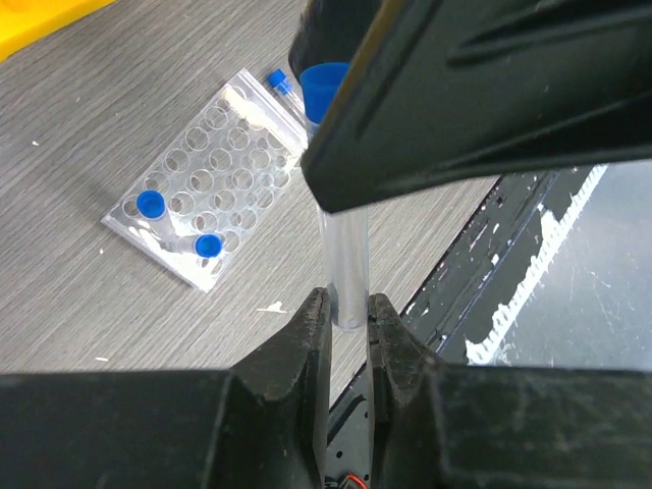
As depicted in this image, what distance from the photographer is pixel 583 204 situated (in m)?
0.544

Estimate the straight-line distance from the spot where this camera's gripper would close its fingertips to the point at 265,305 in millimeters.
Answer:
203

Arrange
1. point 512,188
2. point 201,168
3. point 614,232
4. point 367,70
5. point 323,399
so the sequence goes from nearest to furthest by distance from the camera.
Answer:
point 367,70 → point 323,399 → point 201,168 → point 512,188 → point 614,232

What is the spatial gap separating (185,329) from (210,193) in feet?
0.321

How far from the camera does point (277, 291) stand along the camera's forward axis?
34.8cm

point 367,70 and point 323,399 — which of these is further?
point 323,399

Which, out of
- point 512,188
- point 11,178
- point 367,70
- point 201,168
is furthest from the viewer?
point 512,188

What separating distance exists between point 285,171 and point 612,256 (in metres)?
0.495

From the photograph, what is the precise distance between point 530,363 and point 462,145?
1.646 ft

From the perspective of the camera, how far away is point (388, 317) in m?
0.116

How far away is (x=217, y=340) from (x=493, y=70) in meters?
0.297

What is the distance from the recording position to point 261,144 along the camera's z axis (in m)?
0.334

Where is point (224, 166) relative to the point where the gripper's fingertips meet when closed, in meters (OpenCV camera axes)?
(-0.079, -0.075, 0.172)

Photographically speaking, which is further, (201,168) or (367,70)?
(201,168)

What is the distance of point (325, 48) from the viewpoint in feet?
0.362

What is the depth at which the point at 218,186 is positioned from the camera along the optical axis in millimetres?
319

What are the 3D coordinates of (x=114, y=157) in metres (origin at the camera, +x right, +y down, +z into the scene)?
(-0.136, -0.056, 0.291)

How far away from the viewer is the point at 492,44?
0.064m

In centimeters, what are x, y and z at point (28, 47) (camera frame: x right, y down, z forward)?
(-17.4, -11.5, 26.7)

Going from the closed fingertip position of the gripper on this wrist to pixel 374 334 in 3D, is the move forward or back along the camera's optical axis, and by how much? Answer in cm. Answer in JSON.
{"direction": "back", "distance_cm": 4.5}

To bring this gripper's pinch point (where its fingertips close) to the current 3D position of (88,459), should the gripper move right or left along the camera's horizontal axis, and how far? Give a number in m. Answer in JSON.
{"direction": "left", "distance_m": 0.023}

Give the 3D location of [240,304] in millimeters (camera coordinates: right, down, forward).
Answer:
(-63, 45, 334)

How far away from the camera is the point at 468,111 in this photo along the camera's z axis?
0.071m

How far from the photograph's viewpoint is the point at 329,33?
0.108 m

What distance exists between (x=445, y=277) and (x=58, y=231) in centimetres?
32.6

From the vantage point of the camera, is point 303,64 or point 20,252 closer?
point 303,64
